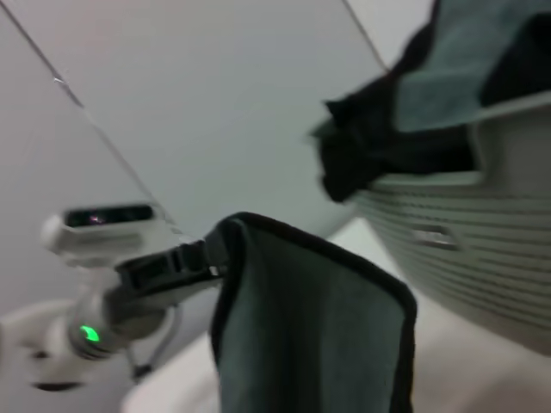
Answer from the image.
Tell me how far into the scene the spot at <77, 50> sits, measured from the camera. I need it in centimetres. 75.3 centimetres or so.
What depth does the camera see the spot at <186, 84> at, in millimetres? Estimated at 802 millimetres.
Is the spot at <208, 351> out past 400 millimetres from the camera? yes
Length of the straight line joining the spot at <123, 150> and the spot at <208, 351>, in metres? Around 0.324 metres, point to point.
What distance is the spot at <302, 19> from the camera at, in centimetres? 83.6 centimetres from the camera.
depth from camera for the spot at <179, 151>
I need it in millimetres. I'd say 812 millimetres.
